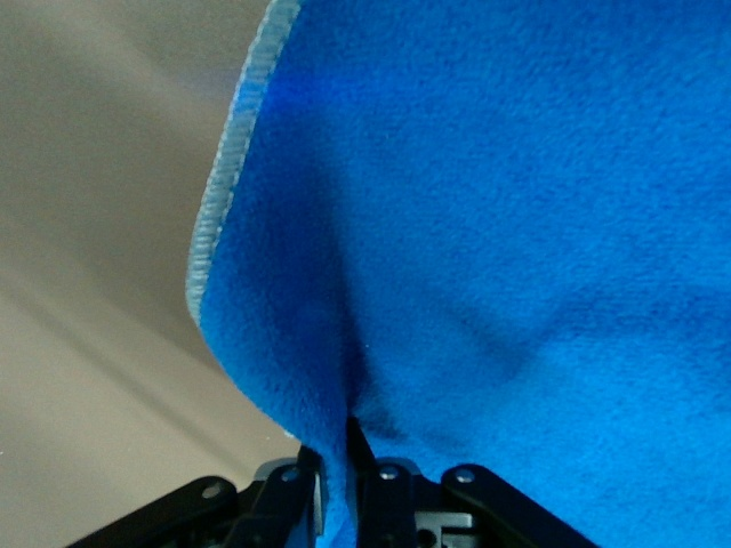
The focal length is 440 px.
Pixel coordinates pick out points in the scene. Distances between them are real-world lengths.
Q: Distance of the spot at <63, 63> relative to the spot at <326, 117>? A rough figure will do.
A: Best guess: 8 centimetres.
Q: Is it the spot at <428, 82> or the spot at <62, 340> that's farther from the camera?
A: The spot at <62, 340>, it's more distant.
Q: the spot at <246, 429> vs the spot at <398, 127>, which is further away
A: It's the spot at <246, 429>.
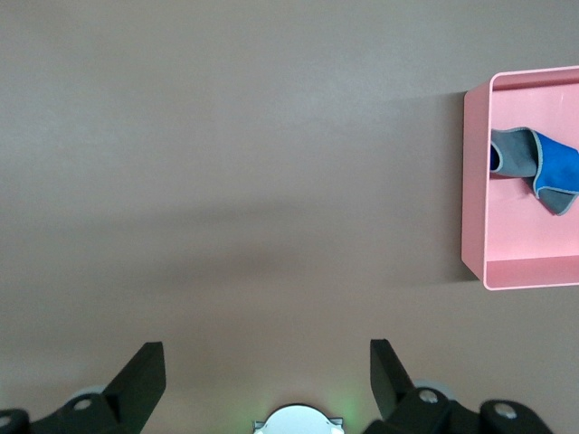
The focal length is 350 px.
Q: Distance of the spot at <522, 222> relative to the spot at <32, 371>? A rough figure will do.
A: Best guess: 100 centimetres.
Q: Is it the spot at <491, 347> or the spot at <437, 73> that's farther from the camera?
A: The spot at <491, 347>, it's more distant.
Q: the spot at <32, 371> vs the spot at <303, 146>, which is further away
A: It's the spot at <32, 371>.
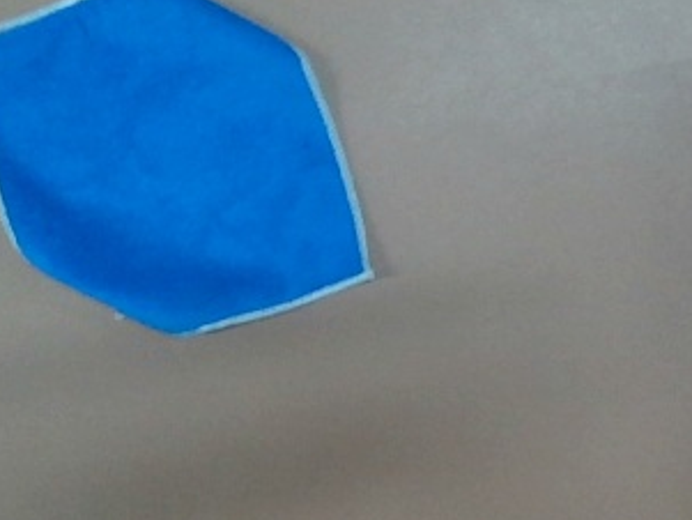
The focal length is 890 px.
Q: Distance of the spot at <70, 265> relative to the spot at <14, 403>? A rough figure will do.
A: Best guess: 12 centimetres.
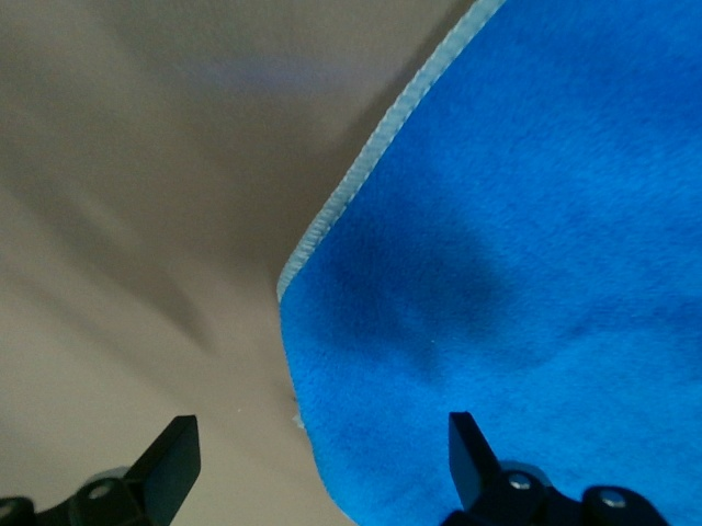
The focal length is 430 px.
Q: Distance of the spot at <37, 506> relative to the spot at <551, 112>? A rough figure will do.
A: Best guess: 36 centimetres.
